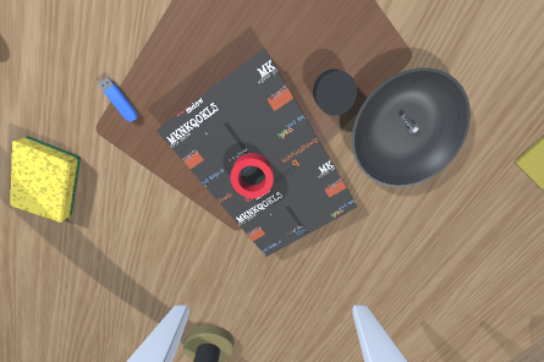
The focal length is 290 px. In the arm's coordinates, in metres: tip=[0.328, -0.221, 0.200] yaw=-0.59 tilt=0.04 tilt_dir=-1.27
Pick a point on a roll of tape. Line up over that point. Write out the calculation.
Roll of tape: at (247, 187)
Where the gripper would land: (273, 149)
Offset right in the picture ≈ -0.032 m
Offset up in the picture ≈ -0.043 m
Picture right, in the arm's axes = (cos(yaw), sin(yaw)) = (cos(-0.59), sin(-0.59)) = (0.831, -0.556)
Picture up, in the arm's axes = (-sin(yaw), cos(yaw)) = (0.556, 0.831)
Move = offset right × picture right + offset up × picture up = -0.032 × (0.831, -0.556) + (-0.043) × (0.556, 0.831) = (-0.050, -0.018) m
Goal = tip + move = (0.328, -0.221) + (-0.050, -0.018) = (0.278, -0.239) m
Distance to move = √((-0.050)² + (-0.018)²) = 0.053 m
Lined up already (within 0.02 m)? 0.053 ≥ 0.02, so no
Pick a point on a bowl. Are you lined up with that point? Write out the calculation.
Bowl: at (394, 138)
Where the gripper would land: (273, 149)
Offset right in the picture ≈ 0.148 m
Offset up in the picture ≈ 0.007 m
Picture right, in the arm's axes = (cos(yaw), sin(yaw)) = (cos(-0.59), sin(-0.59)) = (0.831, -0.556)
Picture up, in the arm's axes = (-sin(yaw), cos(yaw)) = (0.556, 0.831)
Move = offset right × picture right + offset up × picture up = 0.148 × (0.831, -0.556) + 0.007 × (0.556, 0.831) = (0.127, -0.076) m
Goal = tip + move = (0.328, -0.221) + (0.127, -0.076) = (0.455, -0.297) m
Distance to move = √(0.127² + (-0.076)²) = 0.148 m
Lined up (within 0.02 m)? 0.148 ≥ 0.02, so no
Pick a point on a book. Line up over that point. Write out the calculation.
Book: at (270, 133)
Where the gripper would land: (273, 149)
Offset right in the picture ≈ -0.004 m
Offset up in the picture ≈ 0.018 m
Picture right, in the arm's axes = (cos(yaw), sin(yaw)) = (cos(-0.59), sin(-0.59)) = (0.831, -0.556)
Picture up, in the arm's axes = (-sin(yaw), cos(yaw)) = (0.556, 0.831)
Move = offset right × picture right + offset up × picture up = -0.004 × (0.831, -0.556) + 0.018 × (0.556, 0.831) = (0.007, 0.017) m
Goal = tip + move = (0.328, -0.221) + (0.007, 0.017) = (0.335, -0.204) m
Distance to move = √(0.007² + 0.017²) = 0.018 m
Lined up already (within 0.02 m)? 0.018 < 0.02, so yes
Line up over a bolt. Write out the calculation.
Bolt: at (410, 124)
Where the gripper would land: (273, 149)
Offset right in the picture ≈ 0.161 m
Offset up in the picture ≈ 0.026 m
Picture right, in the arm's axes = (cos(yaw), sin(yaw)) = (cos(-0.59), sin(-0.59)) = (0.831, -0.556)
Picture up, in the arm's axes = (-sin(yaw), cos(yaw)) = (0.556, 0.831)
Move = offset right × picture right + offset up × picture up = 0.161 × (0.831, -0.556) + 0.026 × (0.556, 0.831) = (0.148, -0.068) m
Goal = tip + move = (0.328, -0.221) + (0.148, -0.068) = (0.476, -0.289) m
Distance to move = √(0.148² + (-0.068)²) = 0.163 m
Lined up already (within 0.02 m)? 0.163 ≥ 0.02, so no
